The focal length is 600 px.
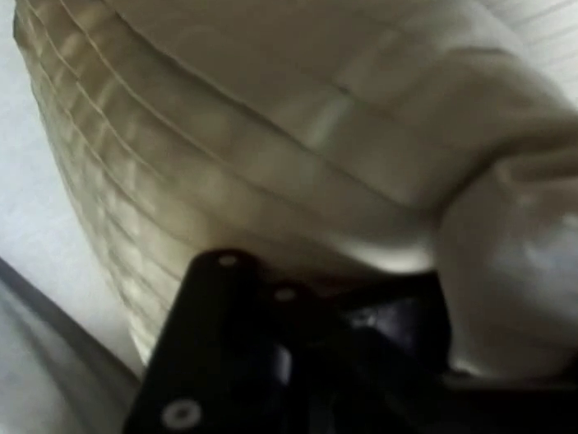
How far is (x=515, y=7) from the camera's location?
1.153 ft

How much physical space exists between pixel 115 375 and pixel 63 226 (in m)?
0.18

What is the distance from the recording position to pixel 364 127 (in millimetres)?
124

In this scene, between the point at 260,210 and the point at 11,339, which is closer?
the point at 260,210

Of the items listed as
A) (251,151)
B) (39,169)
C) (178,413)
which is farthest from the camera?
(39,169)

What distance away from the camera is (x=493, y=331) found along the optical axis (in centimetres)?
9.9

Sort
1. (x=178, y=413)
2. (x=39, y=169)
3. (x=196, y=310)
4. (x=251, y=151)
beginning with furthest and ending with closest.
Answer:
(x=39, y=169), (x=251, y=151), (x=196, y=310), (x=178, y=413)

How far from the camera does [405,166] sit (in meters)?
0.12

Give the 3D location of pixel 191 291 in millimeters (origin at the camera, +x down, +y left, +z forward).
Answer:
(14, 19, 119)

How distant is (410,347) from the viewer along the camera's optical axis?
124 millimetres

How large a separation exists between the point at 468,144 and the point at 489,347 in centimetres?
4.1

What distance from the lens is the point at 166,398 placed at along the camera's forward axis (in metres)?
0.09

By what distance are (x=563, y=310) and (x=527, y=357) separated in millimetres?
11

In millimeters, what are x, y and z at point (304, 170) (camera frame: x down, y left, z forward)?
(-10, -3, 127)

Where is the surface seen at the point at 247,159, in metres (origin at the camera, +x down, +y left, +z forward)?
(-0.013, 0.009, 0.133)

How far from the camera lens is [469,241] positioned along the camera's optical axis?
0.11 metres

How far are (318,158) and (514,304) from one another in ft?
0.16

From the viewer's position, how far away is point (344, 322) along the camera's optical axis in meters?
0.11

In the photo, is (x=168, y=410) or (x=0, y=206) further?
(x=0, y=206)

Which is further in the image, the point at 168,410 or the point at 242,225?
the point at 242,225

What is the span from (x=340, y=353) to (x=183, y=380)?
26mm

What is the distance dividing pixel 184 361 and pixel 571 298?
0.07 metres

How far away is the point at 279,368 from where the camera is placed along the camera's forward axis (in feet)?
0.33
